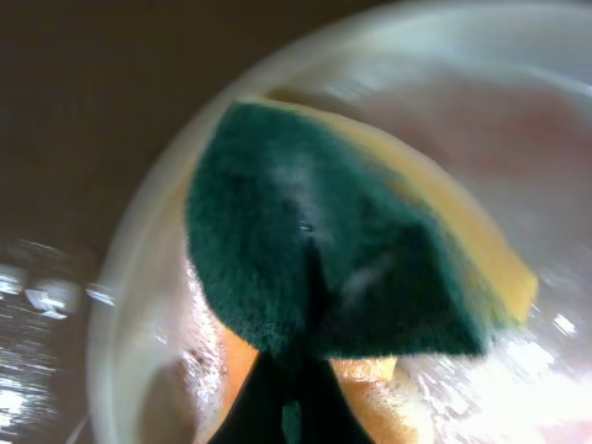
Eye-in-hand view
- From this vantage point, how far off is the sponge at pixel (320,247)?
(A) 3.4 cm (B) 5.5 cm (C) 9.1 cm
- C
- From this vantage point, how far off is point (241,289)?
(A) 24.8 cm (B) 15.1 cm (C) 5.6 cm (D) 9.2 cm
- D
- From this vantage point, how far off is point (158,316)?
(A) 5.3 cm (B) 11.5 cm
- B
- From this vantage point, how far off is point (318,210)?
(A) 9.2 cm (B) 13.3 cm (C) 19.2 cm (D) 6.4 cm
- A
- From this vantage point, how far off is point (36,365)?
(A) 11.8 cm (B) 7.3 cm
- A
